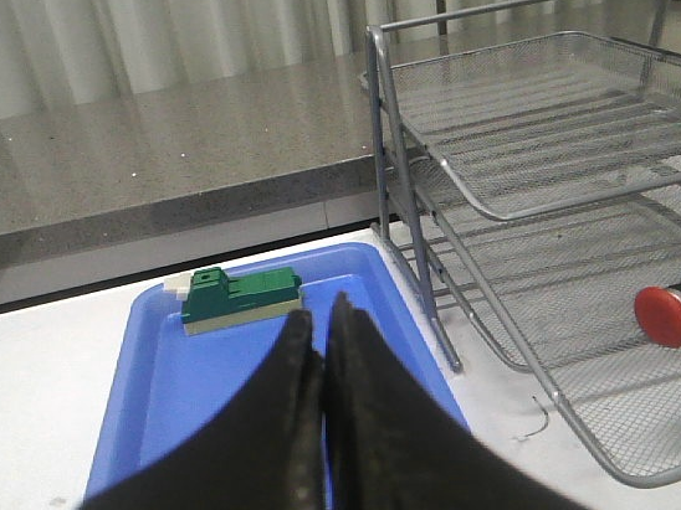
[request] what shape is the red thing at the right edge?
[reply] It looks round, like a disc.
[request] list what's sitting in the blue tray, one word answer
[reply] block
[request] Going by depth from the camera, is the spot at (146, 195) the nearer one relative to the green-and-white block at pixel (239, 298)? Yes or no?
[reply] No
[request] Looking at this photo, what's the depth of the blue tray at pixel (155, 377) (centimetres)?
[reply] 55.8 centimetres
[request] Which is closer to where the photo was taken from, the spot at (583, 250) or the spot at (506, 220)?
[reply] The spot at (506, 220)
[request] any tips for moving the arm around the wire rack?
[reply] Go slowly and keep the gripper clear of its metal rails so it doesn't snag.
